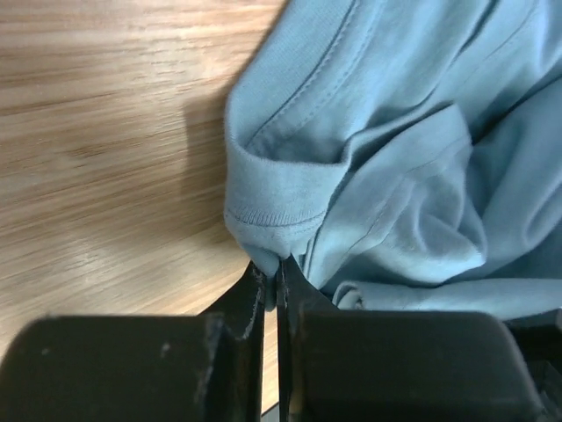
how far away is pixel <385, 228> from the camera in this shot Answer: 13.3 centimeters
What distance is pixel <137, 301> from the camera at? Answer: 12.6 centimeters
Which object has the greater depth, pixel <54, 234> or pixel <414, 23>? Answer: pixel <414, 23>
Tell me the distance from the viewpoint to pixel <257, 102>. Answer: 10.3 centimeters
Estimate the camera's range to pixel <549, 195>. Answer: 15.4 centimeters
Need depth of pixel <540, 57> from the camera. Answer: 16.1 centimeters
